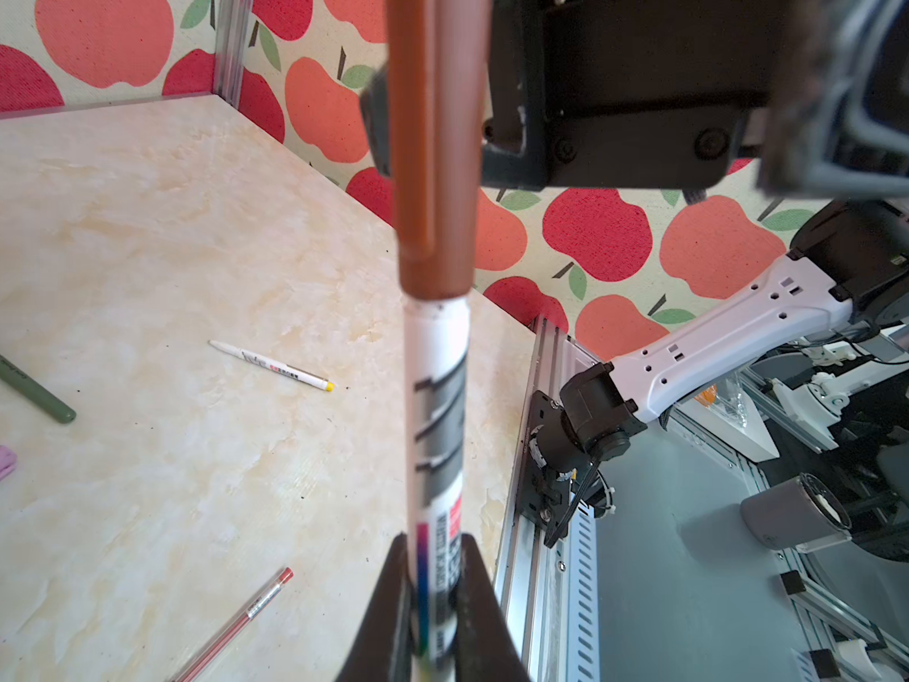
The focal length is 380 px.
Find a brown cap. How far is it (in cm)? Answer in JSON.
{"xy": [426, 174], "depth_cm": 4.6}
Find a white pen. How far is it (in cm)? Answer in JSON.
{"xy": [241, 353], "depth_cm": 39.4}
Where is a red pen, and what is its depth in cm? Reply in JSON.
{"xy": [203, 659], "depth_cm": 24.8}
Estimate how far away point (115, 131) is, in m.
0.506
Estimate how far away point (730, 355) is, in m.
0.371
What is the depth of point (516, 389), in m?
0.587
